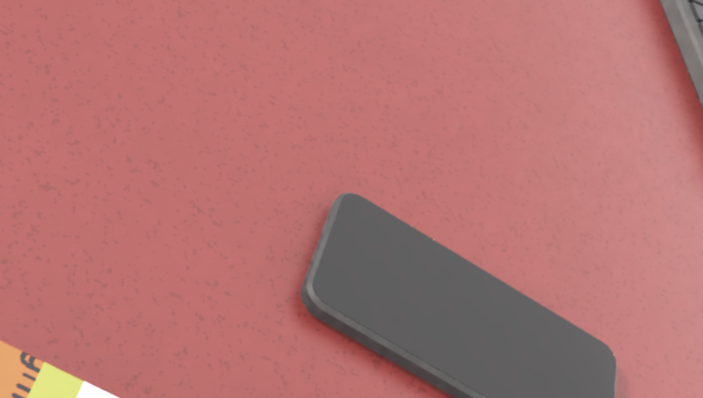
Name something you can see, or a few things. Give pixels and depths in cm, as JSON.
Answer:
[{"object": "phone", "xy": [449, 317], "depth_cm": 47.2}]

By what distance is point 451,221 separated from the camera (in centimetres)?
52.4

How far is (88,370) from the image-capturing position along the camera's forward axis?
38.2cm

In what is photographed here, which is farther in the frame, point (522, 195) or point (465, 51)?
point (465, 51)

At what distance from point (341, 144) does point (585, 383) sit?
0.14 metres

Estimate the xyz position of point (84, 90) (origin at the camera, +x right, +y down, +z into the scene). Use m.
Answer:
(-0.102, -0.041, 0.458)

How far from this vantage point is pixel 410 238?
490 mm

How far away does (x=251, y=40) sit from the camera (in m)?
0.53

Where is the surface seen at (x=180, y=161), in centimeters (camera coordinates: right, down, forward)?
(-6.6, -1.4, 46.1)

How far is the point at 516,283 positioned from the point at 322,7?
0.539ft

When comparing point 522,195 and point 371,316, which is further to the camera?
point 522,195

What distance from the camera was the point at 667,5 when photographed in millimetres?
767

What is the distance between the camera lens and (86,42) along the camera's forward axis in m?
0.47

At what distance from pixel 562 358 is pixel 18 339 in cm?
22.4

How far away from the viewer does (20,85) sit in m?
0.44

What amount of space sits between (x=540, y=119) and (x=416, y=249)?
157 millimetres

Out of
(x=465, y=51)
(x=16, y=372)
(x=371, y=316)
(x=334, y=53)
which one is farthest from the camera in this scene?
(x=465, y=51)

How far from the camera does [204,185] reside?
0.46 meters
